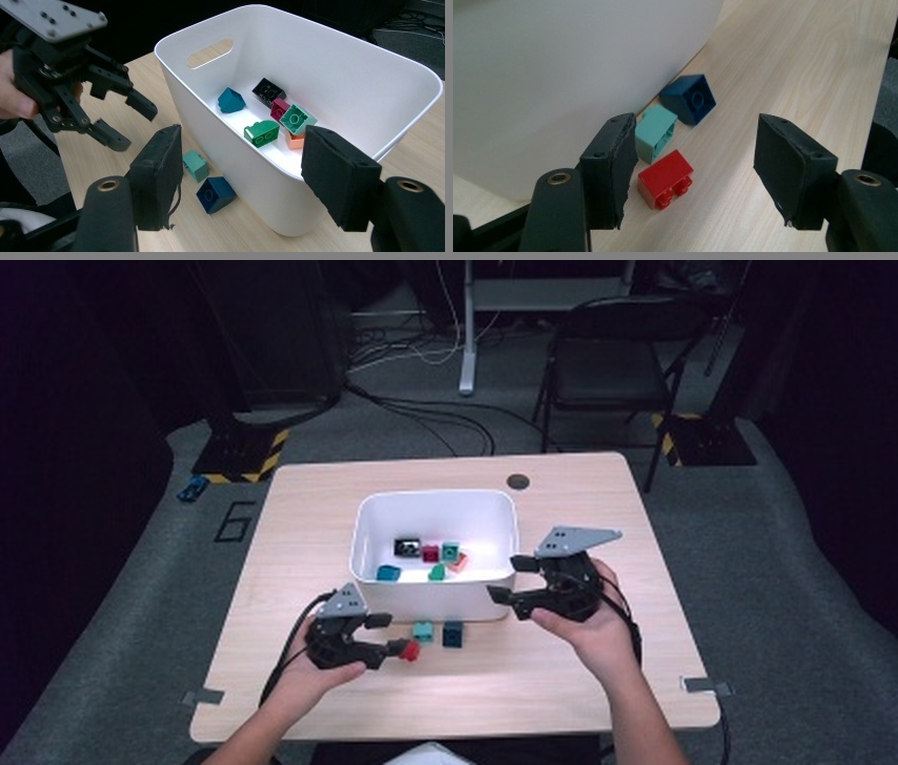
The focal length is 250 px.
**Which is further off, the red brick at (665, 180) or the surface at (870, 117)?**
Looks like the surface at (870, 117).

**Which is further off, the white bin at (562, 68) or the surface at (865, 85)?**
Looks like the surface at (865, 85).

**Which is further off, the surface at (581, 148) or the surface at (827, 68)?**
Looks like the surface at (827, 68).

